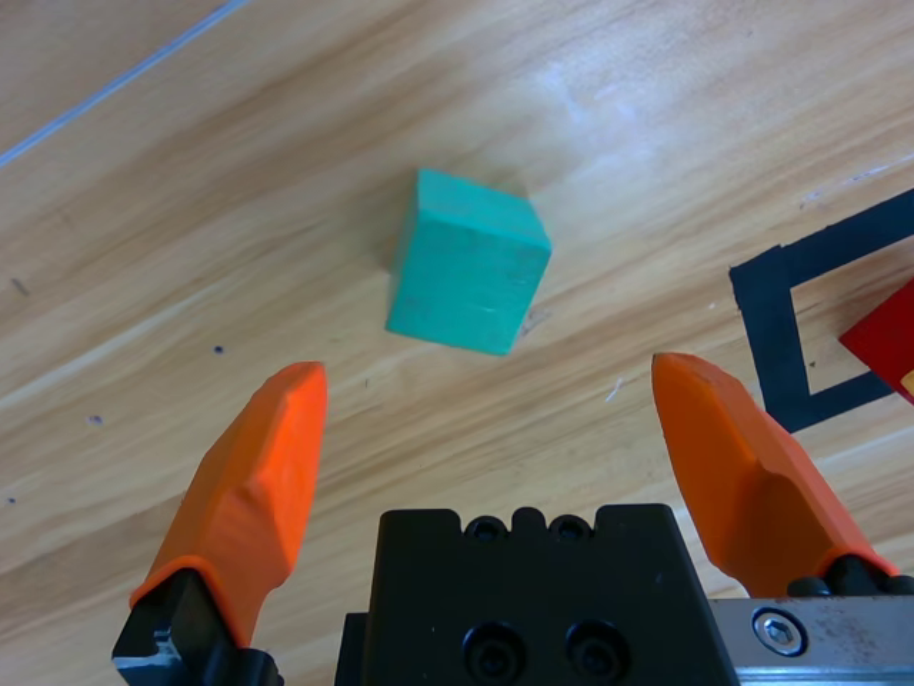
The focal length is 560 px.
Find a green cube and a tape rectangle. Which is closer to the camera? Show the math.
Green cube: at (469, 262), depth ≈ 16.1 cm
Tape rectangle: at (787, 322), depth ≈ 22.9 cm
Depths: 16.1 < 22.9
Closer: green cube
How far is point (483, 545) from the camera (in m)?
0.074
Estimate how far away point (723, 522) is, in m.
0.105
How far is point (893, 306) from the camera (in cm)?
22.2
